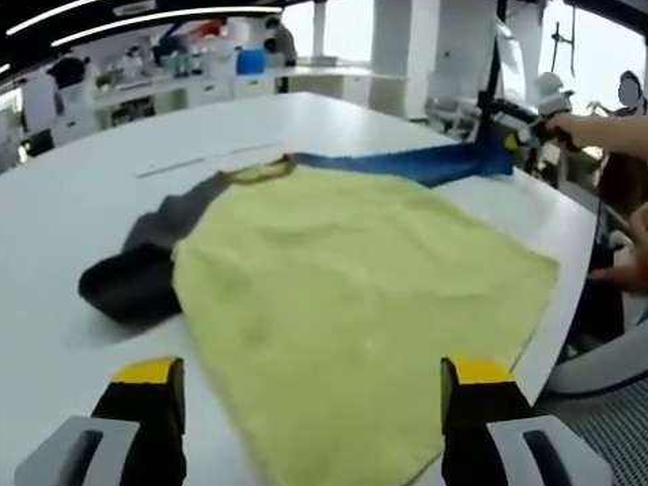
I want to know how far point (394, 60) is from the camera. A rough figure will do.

roughly 3392 mm

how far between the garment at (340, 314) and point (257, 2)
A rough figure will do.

roughly 6807 mm

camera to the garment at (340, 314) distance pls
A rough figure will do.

roughly 215 mm

